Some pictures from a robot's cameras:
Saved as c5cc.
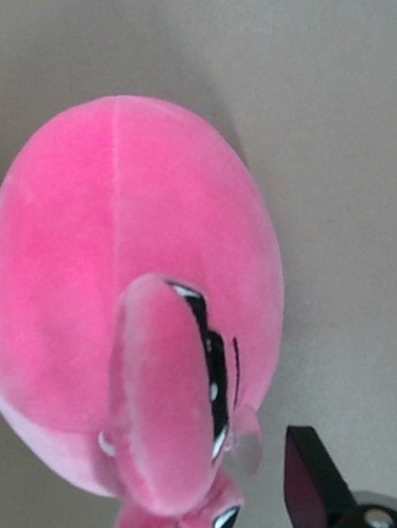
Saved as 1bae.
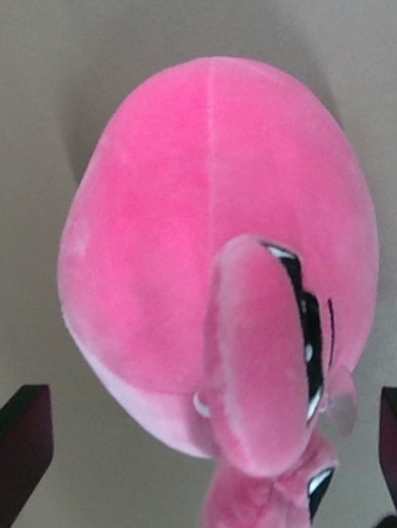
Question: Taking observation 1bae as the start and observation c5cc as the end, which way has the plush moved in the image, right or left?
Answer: left

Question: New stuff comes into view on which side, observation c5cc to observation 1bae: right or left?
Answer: left

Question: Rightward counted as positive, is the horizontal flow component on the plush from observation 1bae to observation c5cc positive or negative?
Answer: negative

